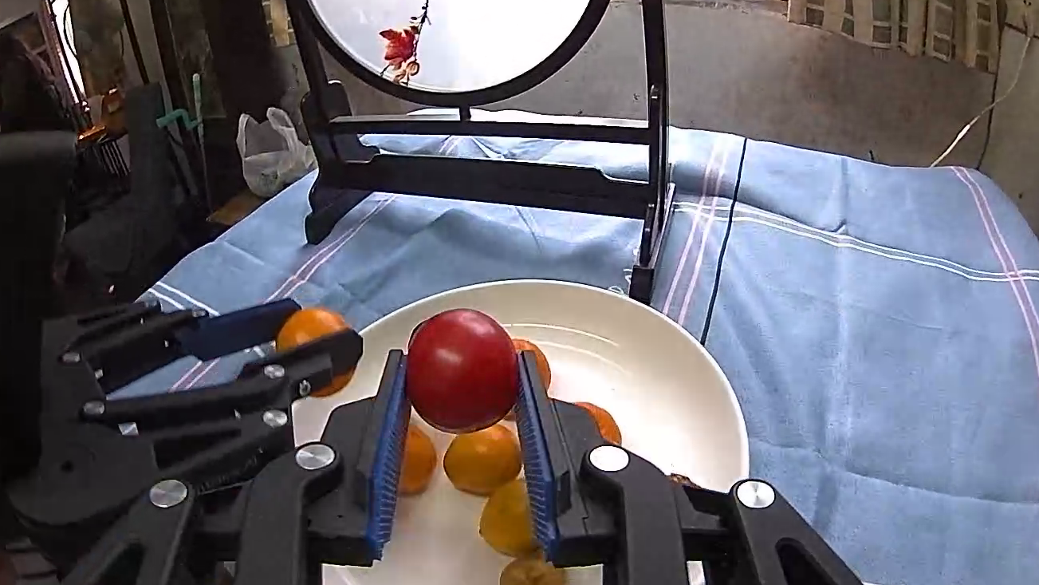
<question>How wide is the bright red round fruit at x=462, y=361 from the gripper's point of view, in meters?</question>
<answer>0.026 m</answer>
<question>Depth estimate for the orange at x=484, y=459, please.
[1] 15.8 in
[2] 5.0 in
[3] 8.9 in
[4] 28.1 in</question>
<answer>[3]</answer>
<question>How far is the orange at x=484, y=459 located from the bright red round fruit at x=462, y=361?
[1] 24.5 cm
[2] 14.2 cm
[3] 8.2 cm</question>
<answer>[2]</answer>
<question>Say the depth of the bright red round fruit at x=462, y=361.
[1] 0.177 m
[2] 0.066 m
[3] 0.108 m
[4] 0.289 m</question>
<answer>[3]</answer>
